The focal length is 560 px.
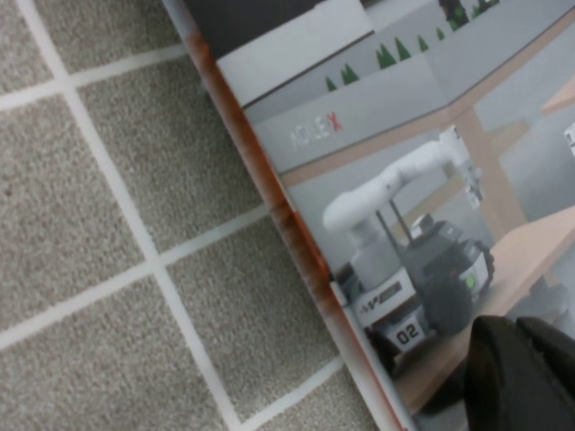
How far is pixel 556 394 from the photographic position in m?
0.082

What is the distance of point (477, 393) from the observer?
10.5 centimetres

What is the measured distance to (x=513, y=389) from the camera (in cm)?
8.3

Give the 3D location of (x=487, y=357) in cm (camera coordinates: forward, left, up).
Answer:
(9.9, -3.5, -2.5)

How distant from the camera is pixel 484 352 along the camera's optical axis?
10.1cm

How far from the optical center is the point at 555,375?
88 millimetres

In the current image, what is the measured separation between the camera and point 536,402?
79 mm

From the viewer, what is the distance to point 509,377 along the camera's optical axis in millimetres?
86

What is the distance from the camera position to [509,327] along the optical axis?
0.105m

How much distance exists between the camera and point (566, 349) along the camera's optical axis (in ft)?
0.313
